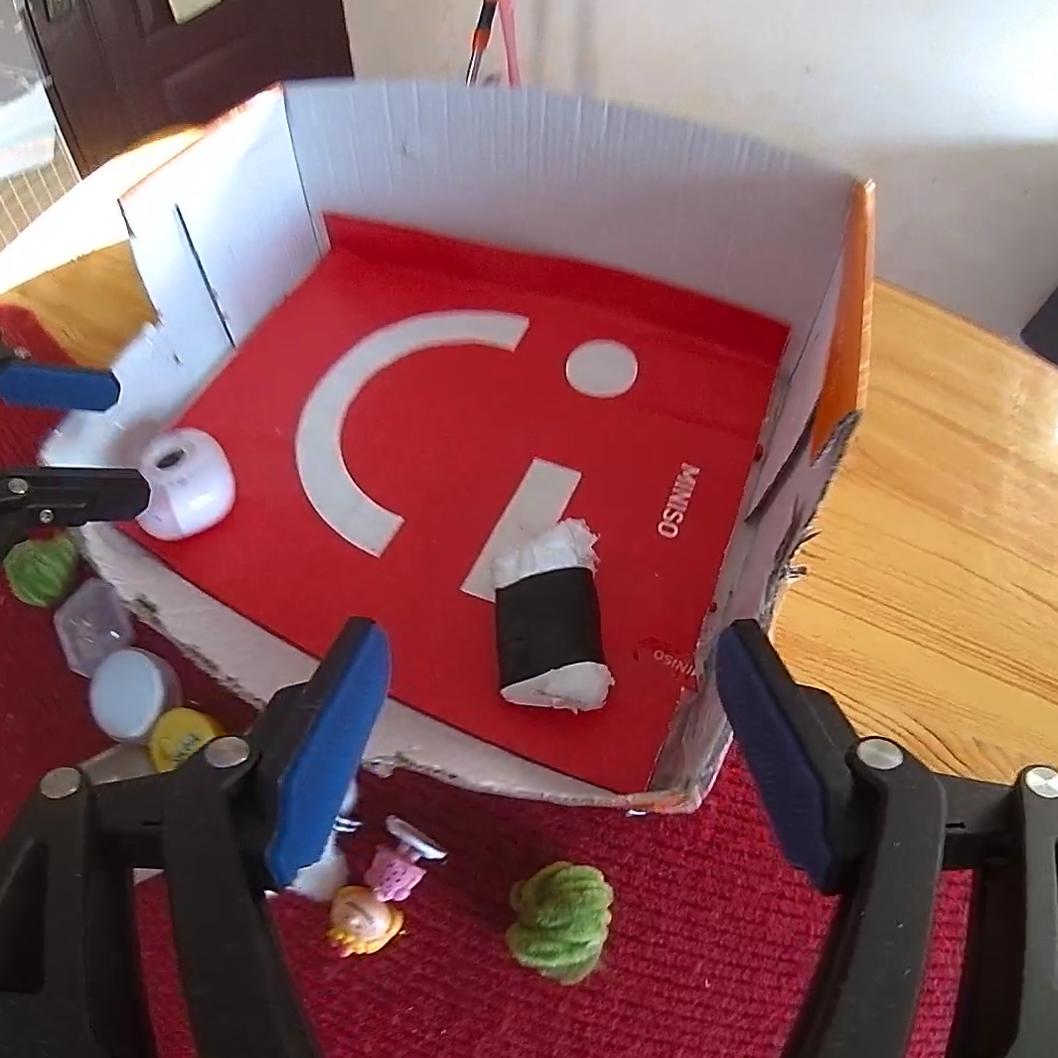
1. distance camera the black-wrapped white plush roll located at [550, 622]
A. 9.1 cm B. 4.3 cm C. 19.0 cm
C
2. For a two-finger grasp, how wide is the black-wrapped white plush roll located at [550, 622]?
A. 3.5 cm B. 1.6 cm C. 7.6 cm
A
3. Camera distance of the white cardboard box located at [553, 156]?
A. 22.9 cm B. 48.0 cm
A
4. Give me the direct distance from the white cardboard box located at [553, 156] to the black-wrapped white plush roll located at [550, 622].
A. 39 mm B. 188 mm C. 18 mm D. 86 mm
B
